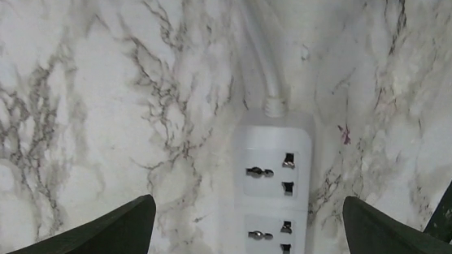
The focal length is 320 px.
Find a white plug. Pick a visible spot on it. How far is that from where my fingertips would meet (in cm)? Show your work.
Where the fingertips would meet: pixel (248, 204), depth ≈ 14.9 cm
White plug: pixel (271, 147), depth ≈ 18.8 cm
Forward = object depth - fingertip depth = 18.8 - 14.9 = 3.9 cm
Right of the fingertips ≈ 1.2 cm
Down from the fingertips ≈ -2.9 cm
Total distance = sqrt(forward^2 + right^2 + down^2) = sqrt(3.9^2 + 1.2^2 + (-2.9)^2) = 5.0 cm
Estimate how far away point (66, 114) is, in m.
0.240
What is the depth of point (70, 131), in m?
0.247
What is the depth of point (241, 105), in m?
0.212
